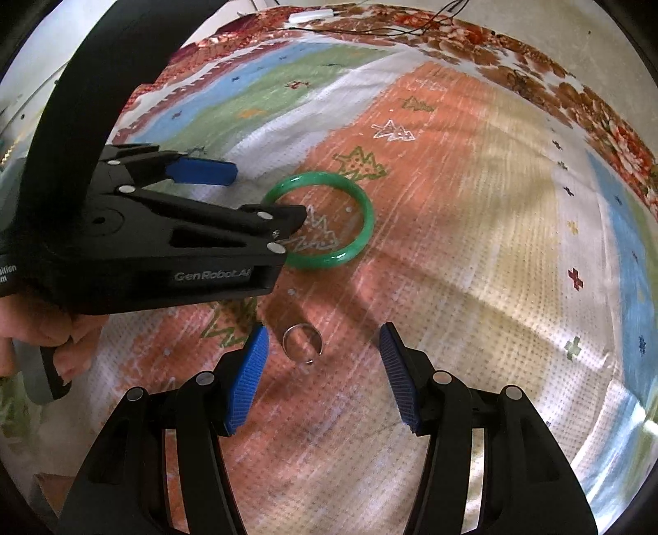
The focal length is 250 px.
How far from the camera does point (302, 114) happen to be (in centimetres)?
21.5

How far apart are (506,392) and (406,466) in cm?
6.2

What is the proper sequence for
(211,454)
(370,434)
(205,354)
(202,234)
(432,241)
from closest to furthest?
(211,454), (202,234), (370,434), (205,354), (432,241)

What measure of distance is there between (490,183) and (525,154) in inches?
3.77

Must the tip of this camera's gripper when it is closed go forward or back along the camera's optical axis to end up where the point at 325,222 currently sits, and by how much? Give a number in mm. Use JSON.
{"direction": "forward", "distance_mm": 26}

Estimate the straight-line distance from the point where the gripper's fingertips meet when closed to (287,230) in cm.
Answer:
6.1

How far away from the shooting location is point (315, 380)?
4.41 inches

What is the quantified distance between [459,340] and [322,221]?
0.106 m

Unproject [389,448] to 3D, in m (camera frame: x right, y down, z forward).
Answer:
(0.029, 0.083, 0.094)

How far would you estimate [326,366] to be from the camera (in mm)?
115

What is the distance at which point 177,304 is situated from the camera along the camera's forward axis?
0.071m

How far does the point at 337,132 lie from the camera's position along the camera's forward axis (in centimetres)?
19.8

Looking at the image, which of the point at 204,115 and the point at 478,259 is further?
the point at 204,115

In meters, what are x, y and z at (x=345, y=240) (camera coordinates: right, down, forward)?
(0.010, -0.017, 0.148)

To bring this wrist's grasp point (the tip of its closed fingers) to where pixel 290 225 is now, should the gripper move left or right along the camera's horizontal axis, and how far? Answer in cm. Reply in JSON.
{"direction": "left", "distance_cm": 2.1}

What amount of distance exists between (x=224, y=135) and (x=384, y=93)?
182 mm

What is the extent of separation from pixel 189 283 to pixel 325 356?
7.3 centimetres

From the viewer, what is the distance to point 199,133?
213 millimetres

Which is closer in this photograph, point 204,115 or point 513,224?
point 513,224

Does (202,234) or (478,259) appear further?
(478,259)

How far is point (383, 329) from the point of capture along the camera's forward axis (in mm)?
113

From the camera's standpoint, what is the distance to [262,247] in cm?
8.5

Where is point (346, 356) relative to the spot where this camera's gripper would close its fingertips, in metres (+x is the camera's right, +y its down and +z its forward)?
(0.008, 0.005, -0.013)

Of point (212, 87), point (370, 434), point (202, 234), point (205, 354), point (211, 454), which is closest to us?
point (211, 454)

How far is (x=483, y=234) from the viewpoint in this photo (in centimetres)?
14.1

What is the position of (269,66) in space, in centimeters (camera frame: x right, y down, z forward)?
(-9.5, -32.8, 30.4)

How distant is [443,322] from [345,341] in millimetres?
52
